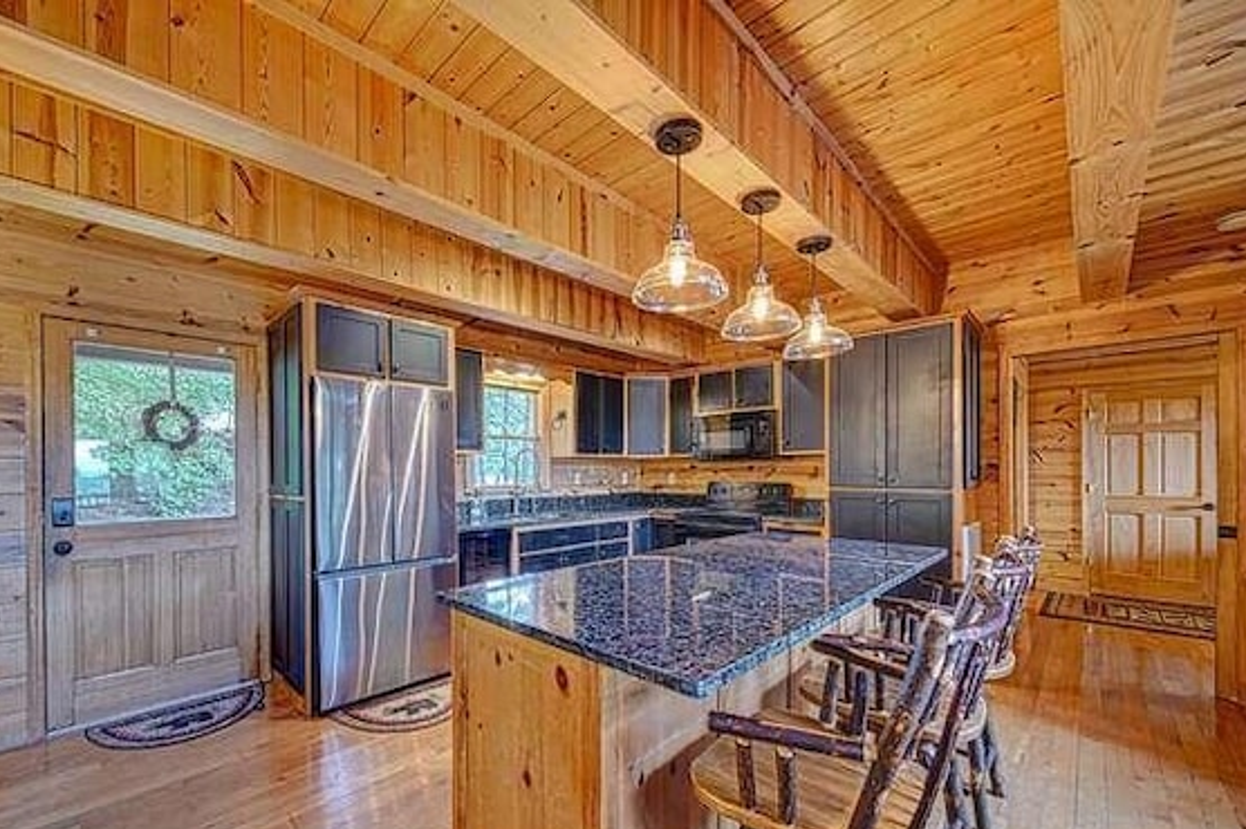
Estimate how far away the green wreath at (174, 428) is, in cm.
336.6
